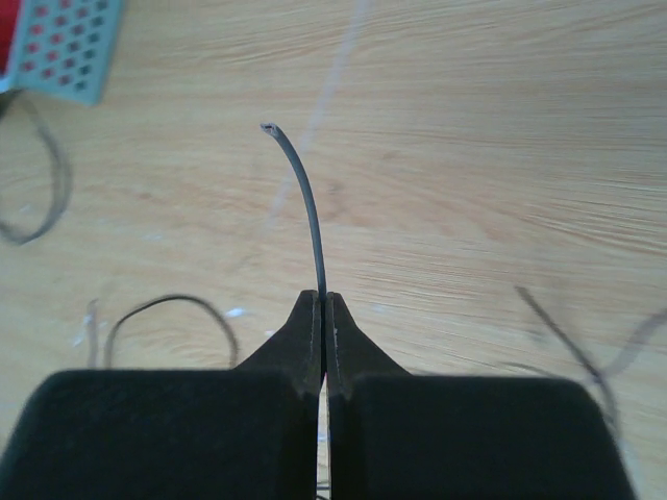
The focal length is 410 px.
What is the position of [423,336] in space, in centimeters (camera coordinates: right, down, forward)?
(5.9, 5.7, 27.7)

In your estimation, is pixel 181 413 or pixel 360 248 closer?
pixel 181 413

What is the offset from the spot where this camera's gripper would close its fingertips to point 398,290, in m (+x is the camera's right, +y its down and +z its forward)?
(0.049, 0.008, 0.134)

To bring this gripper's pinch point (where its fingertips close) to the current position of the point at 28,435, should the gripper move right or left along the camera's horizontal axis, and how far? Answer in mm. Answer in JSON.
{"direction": "left", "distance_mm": 17}

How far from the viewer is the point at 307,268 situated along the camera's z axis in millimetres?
311

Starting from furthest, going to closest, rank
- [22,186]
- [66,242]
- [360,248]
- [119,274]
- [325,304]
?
[22,186] > [66,242] > [119,274] > [360,248] > [325,304]

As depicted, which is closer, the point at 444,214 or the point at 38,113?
the point at 444,214

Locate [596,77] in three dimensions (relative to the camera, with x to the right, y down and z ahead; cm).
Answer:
(15.2, -10.2, 23.5)

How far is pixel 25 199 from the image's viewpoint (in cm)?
44.3

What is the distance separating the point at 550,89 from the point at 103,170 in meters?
0.387

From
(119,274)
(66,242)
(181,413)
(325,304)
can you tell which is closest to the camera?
(181,413)

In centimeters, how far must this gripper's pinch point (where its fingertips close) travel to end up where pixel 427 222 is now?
14.8

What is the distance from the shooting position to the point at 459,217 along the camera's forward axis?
0.267 meters

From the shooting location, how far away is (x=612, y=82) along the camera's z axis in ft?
0.762

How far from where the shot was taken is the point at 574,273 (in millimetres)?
241

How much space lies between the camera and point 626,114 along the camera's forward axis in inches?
9.04

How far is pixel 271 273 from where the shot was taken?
32.3 cm

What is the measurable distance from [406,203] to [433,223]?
23mm

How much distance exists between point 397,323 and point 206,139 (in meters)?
0.220

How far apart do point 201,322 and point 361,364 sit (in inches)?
11.72

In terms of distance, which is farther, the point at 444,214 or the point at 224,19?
the point at 224,19

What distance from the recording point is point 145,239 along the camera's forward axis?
37.5 cm

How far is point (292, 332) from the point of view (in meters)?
0.101

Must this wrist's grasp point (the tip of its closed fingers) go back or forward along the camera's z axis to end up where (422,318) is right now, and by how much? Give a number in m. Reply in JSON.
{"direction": "forward", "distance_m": 0.128}

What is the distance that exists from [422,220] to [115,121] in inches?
12.25

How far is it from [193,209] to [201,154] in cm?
4.8

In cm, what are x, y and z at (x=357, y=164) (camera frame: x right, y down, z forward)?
(1.6, -6.3, 29.4)
